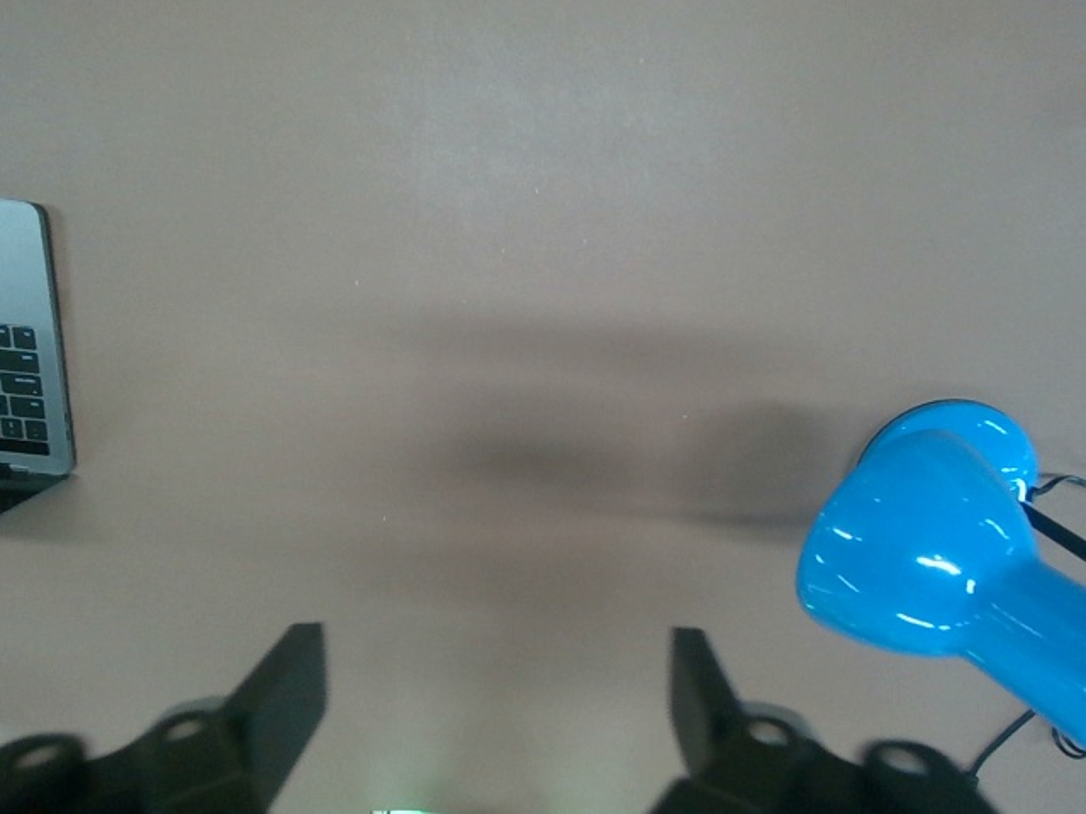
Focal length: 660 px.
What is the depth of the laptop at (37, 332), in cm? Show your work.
Physical size ~ 22.4 cm
Opposite edges: (37, 206), (37, 494)
Size in the image = 494 - 206 = 288 px
Distance from the camera = focal length * physical size / size in the image = 660 * 22.4 / 288 = 51.3 cm
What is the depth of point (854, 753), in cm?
59.8
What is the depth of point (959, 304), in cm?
48.0
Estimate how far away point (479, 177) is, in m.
0.462
